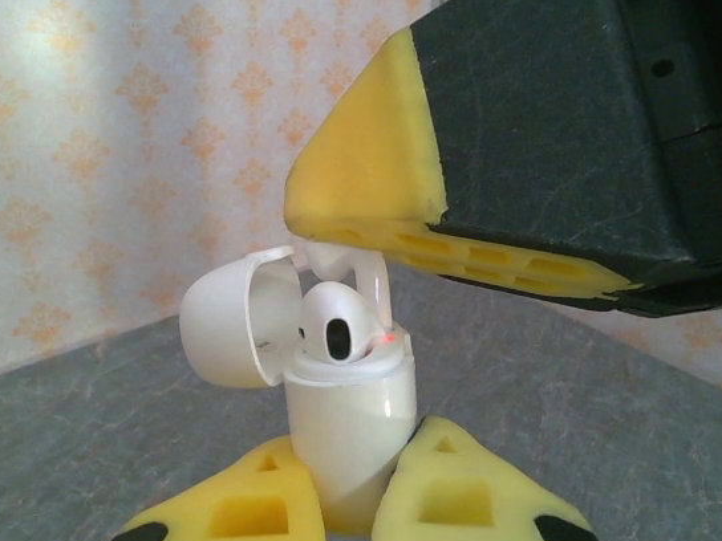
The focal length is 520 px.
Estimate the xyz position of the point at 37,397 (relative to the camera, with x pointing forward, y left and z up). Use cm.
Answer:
(52.6, 33.4, -13.1)

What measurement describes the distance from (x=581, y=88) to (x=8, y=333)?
64.1cm

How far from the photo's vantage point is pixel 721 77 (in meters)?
0.077

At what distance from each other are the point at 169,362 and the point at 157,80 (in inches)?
12.53

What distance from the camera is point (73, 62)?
1.647ft

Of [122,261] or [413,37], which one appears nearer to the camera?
[413,37]

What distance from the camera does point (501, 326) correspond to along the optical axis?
0.732 meters

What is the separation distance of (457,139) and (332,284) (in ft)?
0.097

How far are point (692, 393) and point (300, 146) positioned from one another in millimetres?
595

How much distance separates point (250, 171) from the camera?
2.296ft

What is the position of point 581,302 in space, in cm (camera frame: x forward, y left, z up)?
(11.5, -4.8, -0.7)

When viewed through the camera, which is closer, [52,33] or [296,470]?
[296,470]

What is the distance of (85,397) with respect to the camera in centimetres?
53.2

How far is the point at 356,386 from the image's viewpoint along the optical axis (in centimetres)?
7.3

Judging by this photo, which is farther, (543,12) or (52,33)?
(52,33)

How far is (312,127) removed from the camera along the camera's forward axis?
74.7 centimetres

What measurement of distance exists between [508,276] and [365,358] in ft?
0.146

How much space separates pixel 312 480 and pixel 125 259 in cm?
61.2

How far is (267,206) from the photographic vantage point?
74.4cm

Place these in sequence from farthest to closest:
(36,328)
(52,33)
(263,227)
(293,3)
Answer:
1. (263,227)
2. (293,3)
3. (36,328)
4. (52,33)

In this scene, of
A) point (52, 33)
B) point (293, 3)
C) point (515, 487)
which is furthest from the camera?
point (293, 3)

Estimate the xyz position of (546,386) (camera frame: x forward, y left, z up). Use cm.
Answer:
(62.2, -21.8, -13.7)

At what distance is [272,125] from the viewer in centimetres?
69.8
